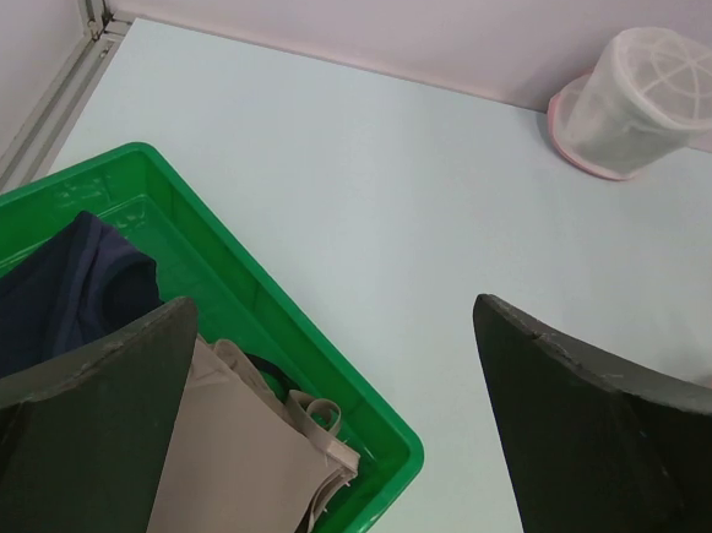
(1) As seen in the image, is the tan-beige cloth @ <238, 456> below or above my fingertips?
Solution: below
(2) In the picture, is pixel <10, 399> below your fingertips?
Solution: yes
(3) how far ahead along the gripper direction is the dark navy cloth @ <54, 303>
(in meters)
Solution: ~0.094m
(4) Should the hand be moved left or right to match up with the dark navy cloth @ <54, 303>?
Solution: left
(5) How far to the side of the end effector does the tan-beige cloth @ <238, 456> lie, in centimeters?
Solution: left: 6.1cm
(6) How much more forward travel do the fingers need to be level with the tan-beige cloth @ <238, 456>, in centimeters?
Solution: ~1.2cm
